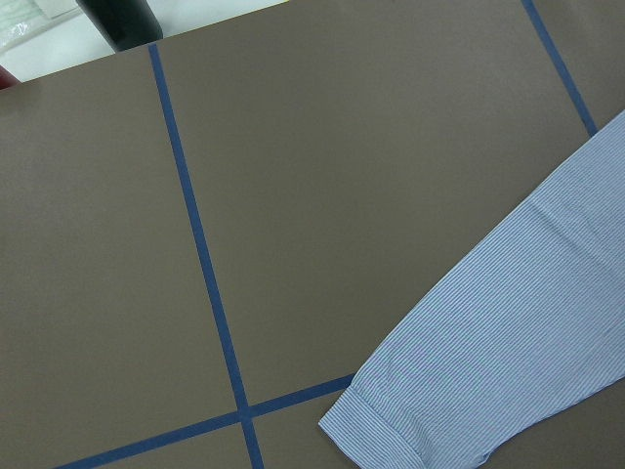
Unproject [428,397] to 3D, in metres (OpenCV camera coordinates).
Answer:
(0.101, 0.140, 0.397)

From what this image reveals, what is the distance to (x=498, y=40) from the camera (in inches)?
18.76

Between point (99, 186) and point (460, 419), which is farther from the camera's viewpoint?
point (99, 186)

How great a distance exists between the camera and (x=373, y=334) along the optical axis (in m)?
0.415

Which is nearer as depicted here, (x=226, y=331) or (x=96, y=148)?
(x=226, y=331)

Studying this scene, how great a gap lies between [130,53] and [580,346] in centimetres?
53.8

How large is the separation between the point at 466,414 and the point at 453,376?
33 mm

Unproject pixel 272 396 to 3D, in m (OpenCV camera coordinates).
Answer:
(-0.036, 0.143, 0.408)

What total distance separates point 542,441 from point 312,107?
37.4cm

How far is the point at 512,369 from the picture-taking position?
0.399 m

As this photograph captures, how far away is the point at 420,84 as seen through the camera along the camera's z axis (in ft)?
1.542

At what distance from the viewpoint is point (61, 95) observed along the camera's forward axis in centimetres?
49.2

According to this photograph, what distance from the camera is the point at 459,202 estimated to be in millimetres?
439

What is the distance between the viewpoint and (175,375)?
0.416 m

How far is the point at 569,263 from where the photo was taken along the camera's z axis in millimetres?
418

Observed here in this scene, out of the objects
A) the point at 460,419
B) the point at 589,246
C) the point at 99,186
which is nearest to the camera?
the point at 460,419

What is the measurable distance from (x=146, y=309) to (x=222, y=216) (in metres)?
0.113

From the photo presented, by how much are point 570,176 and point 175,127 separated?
0.398 meters

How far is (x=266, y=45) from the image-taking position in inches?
19.34

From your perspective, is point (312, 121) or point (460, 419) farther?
point (312, 121)

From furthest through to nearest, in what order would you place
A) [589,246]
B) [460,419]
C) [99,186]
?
[99,186], [589,246], [460,419]

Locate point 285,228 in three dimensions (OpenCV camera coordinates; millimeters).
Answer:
(-27, -9, 443)

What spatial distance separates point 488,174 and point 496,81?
102 millimetres
